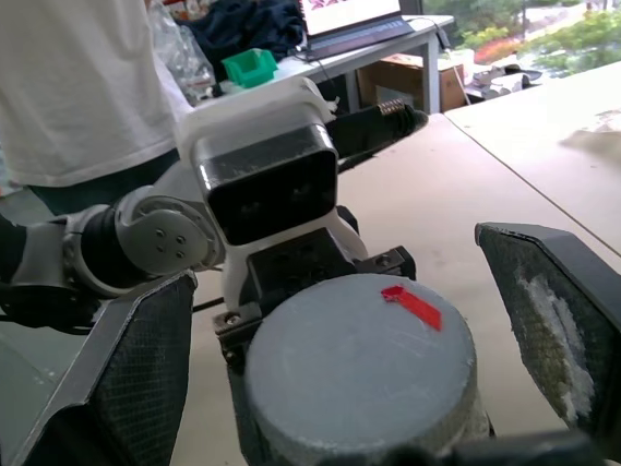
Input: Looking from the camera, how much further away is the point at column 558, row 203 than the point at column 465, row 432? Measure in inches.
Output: approx. 13.1in
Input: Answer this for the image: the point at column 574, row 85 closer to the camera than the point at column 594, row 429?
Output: no
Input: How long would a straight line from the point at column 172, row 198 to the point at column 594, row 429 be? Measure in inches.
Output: approx. 8.4in
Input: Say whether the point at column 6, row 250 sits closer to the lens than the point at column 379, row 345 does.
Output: no
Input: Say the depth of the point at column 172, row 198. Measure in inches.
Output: approx. 9.3in
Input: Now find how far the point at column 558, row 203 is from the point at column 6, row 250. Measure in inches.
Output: approx. 17.6in
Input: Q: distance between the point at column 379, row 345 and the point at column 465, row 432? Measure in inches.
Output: approx. 0.9in
